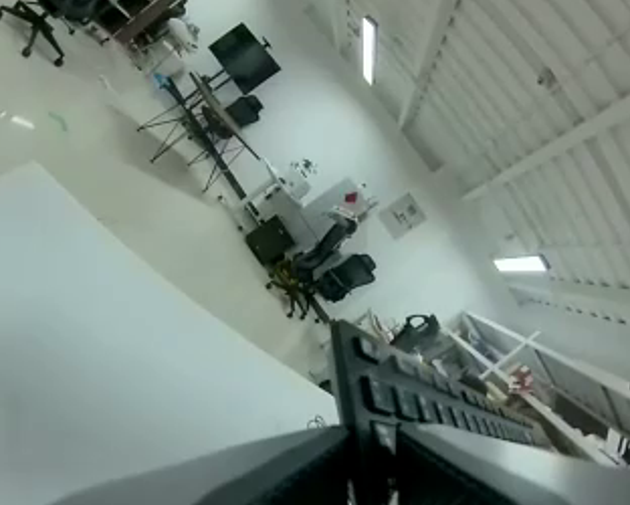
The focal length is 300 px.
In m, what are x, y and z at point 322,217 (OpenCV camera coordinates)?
(0.087, -0.464, 3.992)

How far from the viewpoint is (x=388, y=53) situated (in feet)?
11.898

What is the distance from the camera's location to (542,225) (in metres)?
2.857

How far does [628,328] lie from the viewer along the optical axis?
2.092 m

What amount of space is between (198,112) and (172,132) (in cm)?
135.3

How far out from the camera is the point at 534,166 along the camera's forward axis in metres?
2.232

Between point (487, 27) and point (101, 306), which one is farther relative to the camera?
point (487, 27)

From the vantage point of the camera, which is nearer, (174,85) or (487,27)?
(487,27)

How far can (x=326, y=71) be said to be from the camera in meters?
4.526

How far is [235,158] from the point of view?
15.111 ft

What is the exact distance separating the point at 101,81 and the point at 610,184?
444.2 cm

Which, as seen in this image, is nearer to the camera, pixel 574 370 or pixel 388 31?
pixel 574 370

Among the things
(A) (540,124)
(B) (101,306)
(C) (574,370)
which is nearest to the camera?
(B) (101,306)

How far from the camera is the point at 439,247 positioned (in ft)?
13.672

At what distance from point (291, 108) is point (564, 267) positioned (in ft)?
14.261

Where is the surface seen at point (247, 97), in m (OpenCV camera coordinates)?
(-1.078, -2.382, 4.525)

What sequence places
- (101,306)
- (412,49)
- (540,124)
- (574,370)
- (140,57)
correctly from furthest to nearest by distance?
(140,57) > (412,49) > (540,124) > (574,370) > (101,306)

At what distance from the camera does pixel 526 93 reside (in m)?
2.013

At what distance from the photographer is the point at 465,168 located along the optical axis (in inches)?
149.65

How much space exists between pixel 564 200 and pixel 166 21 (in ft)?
18.259

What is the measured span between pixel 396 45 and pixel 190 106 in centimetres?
324.4

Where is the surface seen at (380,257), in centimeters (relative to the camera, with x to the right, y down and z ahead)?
(91.7, 6.4, 421.7)

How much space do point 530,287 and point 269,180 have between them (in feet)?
12.176
